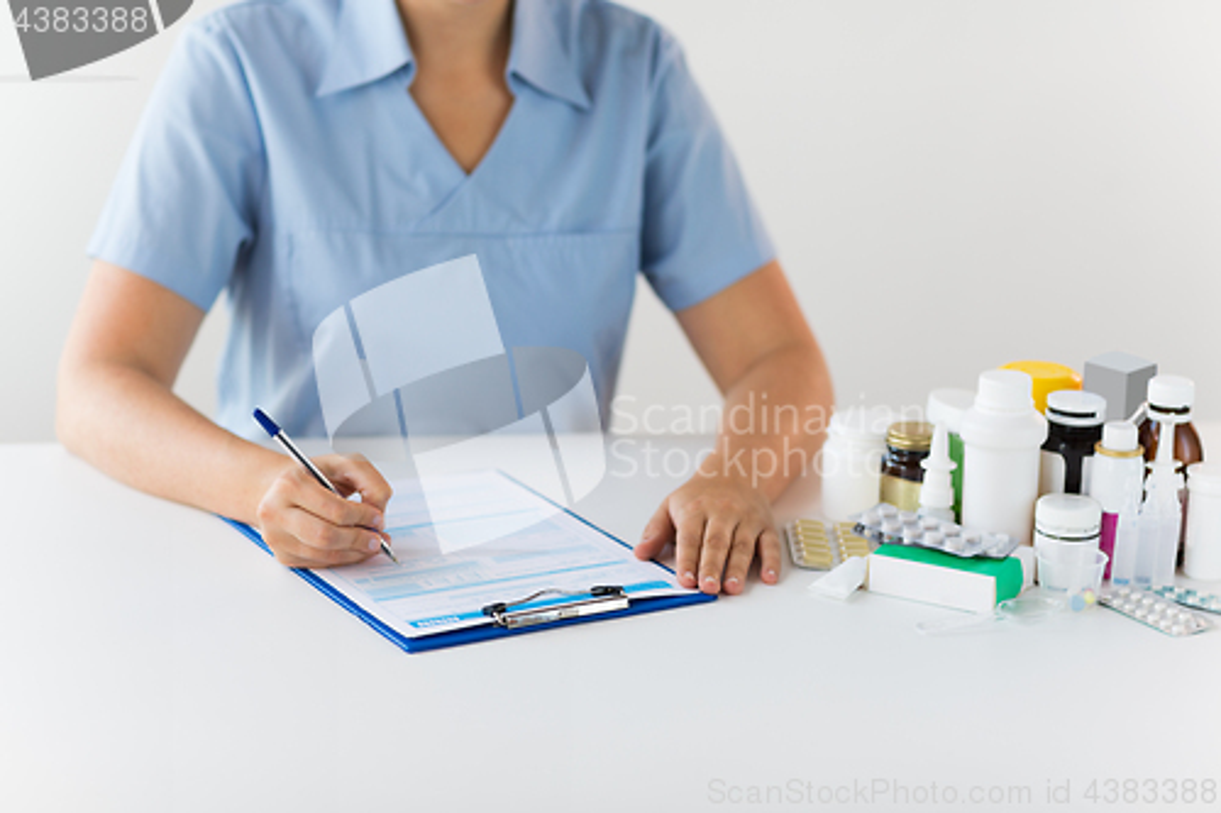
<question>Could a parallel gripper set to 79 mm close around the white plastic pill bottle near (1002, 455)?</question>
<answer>Yes.</answer>
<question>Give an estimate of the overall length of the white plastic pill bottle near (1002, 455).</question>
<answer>Estimated 97 mm.</answer>
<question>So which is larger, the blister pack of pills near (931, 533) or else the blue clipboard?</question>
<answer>In real life, the blue clipboard.</answer>
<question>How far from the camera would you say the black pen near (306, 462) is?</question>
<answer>Close to 1152 mm.</answer>
